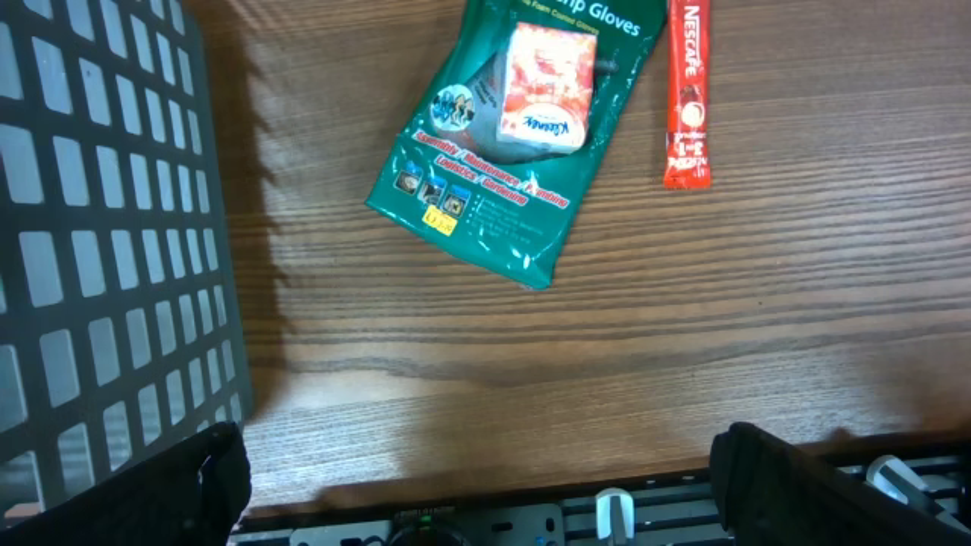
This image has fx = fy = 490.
Operator: Numbering the items starting from the image's right edge, which gets number 1, the packet at x=689, y=172 or the green package?
Robot: the packet
Operator: Which side of the packet at x=689, y=172, left or right in the camera view, faces away from the green package?
Robot: right
